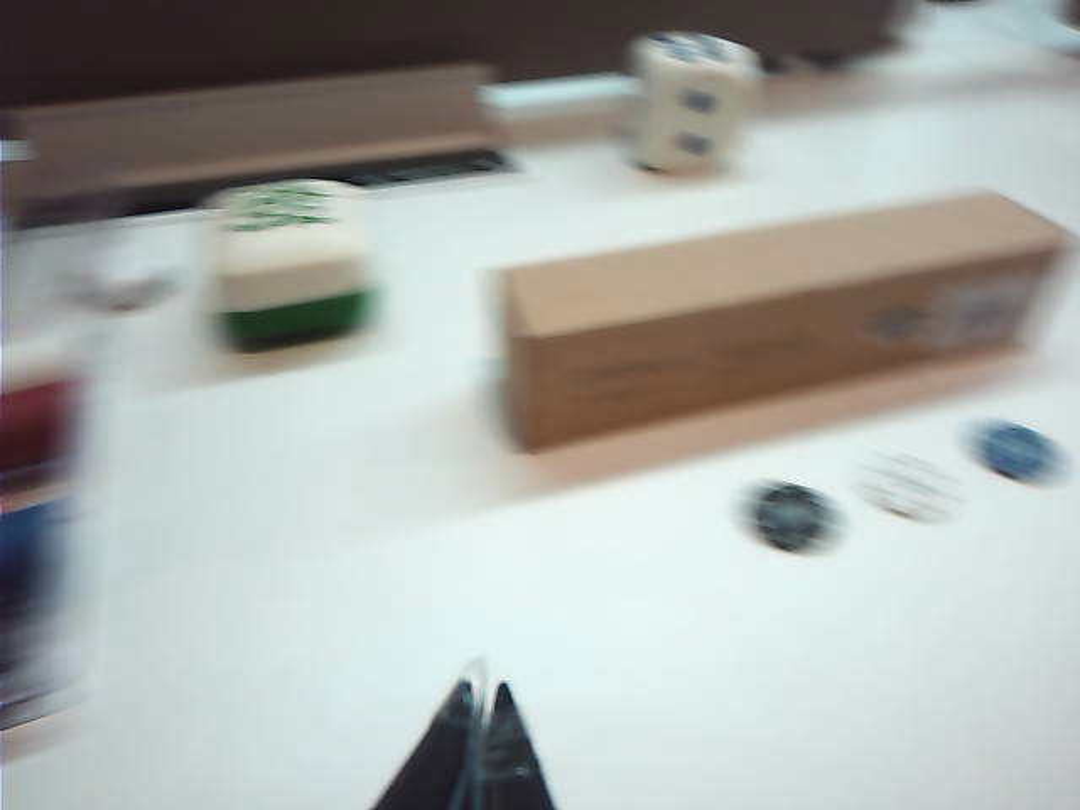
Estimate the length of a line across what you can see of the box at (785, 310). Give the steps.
Physical size ≈ 8.1 cm
Edge pixels: (772, 228), (797, 386)
Apparent size = sqrt((797 - 772)^2 + (386 - 228)^2) = 160 px
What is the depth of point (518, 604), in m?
0.30
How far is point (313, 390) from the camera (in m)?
0.40
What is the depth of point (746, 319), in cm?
35.2
